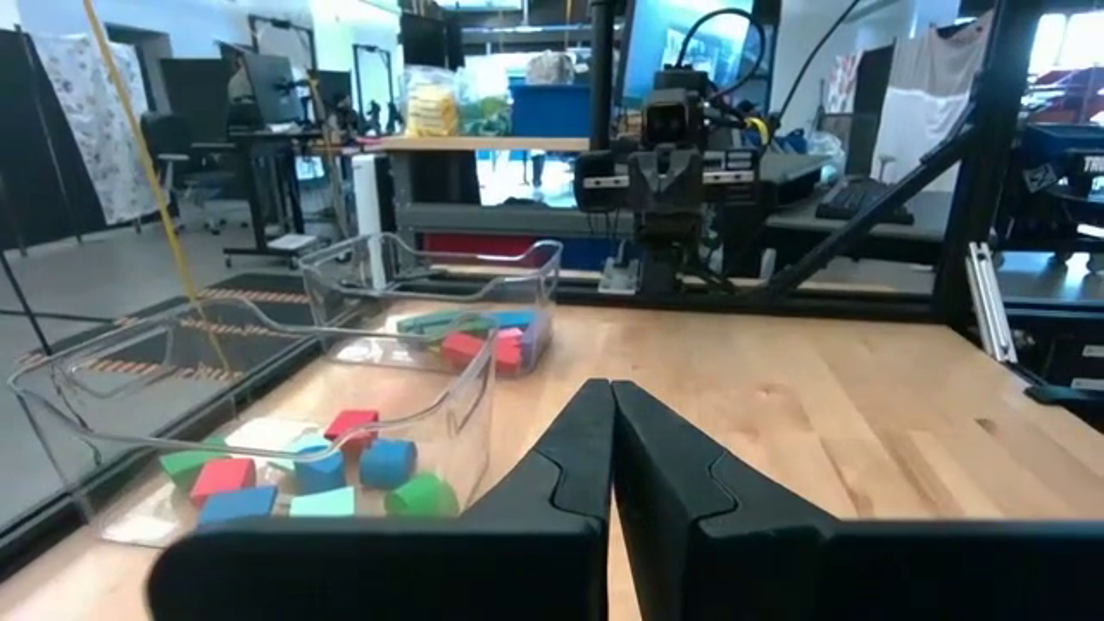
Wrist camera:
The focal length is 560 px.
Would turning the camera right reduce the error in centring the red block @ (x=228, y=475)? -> no
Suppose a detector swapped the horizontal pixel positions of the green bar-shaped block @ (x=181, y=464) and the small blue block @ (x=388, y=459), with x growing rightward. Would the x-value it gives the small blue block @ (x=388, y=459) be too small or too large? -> too small
